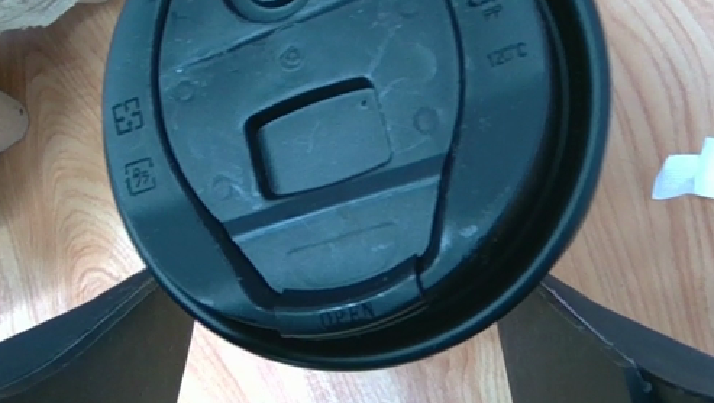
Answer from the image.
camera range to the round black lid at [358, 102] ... 9.6 cm
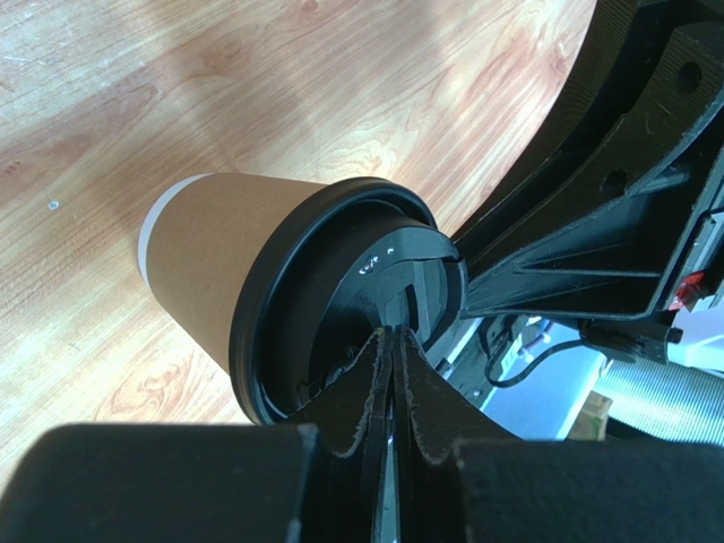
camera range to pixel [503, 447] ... 3.2 cm
